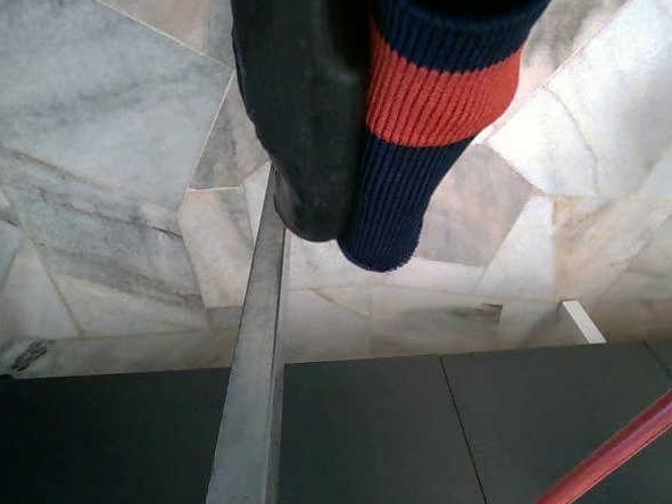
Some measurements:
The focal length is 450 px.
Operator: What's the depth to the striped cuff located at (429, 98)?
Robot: Somewhere near 6.1 cm.
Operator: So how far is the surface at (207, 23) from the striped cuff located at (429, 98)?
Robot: approx 70.5 cm
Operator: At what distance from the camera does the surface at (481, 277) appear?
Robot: I'd say 97.4 cm.
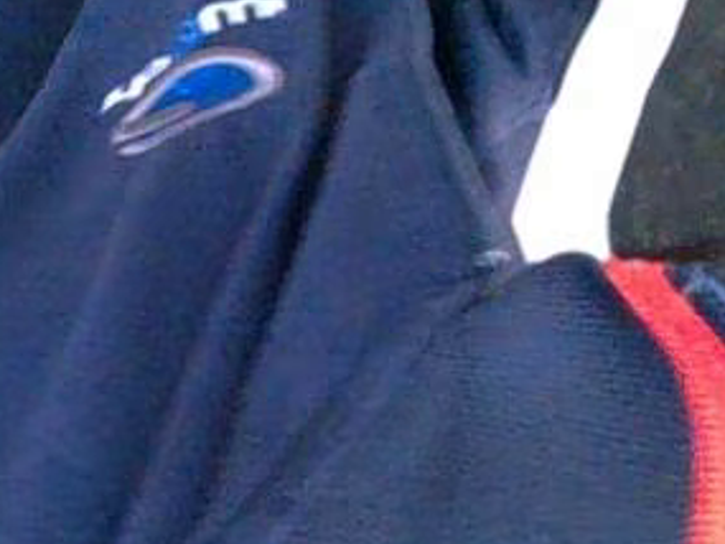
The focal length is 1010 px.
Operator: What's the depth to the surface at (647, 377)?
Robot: Somewhere near 9.5 cm.
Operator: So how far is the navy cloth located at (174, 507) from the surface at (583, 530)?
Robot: approx 4.3 cm
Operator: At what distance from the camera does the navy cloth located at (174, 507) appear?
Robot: I'd say 10.7 cm.
